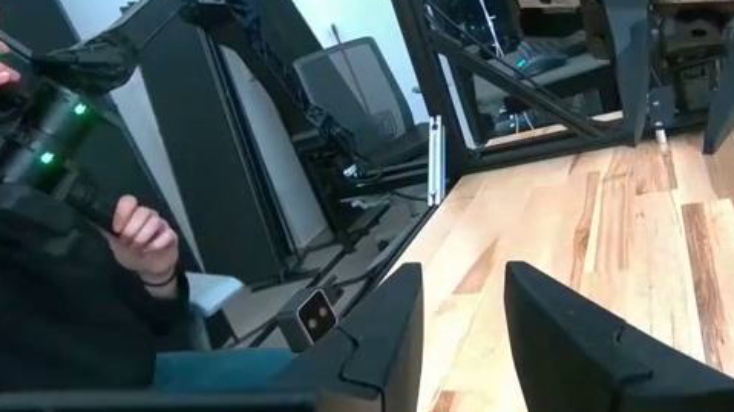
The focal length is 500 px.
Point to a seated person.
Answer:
(31, 320)

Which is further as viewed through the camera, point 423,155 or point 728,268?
point 423,155

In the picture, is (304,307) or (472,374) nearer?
(472,374)

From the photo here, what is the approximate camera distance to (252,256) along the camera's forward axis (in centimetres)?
326.4

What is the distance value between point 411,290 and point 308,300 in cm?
40.0

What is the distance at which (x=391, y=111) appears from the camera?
9.427 ft

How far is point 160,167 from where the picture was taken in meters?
3.145

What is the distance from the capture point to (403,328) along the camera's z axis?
0.074 metres

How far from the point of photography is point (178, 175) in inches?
126.96

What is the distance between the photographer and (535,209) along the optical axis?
0.591 metres

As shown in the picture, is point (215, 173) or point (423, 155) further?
point (215, 173)

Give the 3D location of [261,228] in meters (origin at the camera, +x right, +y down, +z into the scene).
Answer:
(-0.640, 0.141, 3.181)

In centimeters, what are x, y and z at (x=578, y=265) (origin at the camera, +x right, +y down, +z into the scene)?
(19.7, 5.6, 44.8)

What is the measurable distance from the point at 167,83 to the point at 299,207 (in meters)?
1.081

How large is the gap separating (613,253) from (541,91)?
0.366 meters

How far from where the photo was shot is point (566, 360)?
0.230 ft

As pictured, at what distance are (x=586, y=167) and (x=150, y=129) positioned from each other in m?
2.962

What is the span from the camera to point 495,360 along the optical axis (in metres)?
0.377
